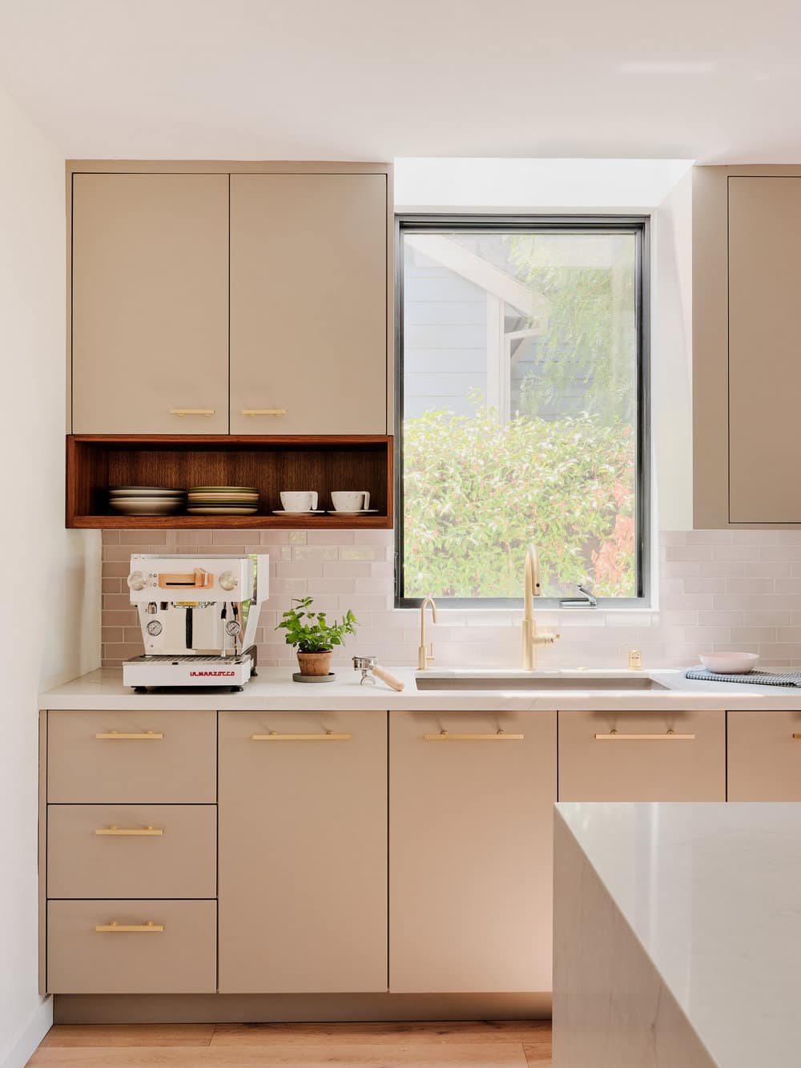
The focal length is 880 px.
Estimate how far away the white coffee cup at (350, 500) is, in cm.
282.4
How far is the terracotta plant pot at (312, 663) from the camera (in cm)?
267.0
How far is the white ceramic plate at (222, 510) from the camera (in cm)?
283.0
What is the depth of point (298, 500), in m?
2.812
